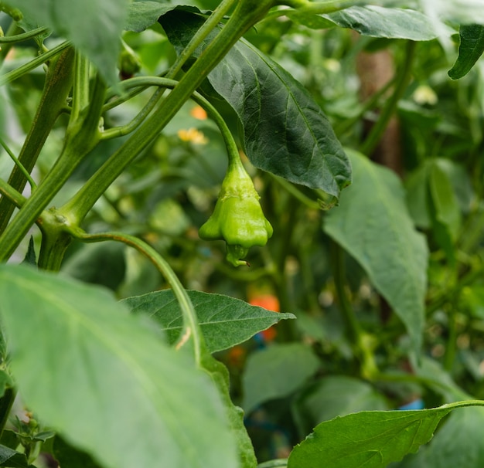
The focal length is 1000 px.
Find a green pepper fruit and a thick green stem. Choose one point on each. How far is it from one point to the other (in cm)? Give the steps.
Green pepper fruit: at (237, 217), depth ~ 40.0 cm
Thick green stem: at (172, 280), depth ~ 37.1 cm
Offset across the image ~ 3.4 cm
Depth offset = 40.0 - 37.1 = 2.9 cm
Straight-line distance = sqrt(offset across the image**2 + depth offset**2) = sqrt(3.4**2 + 2.9**2) = 4.5 cm
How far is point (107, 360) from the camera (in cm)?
29.3
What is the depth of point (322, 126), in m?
0.445
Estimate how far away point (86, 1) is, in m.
0.307
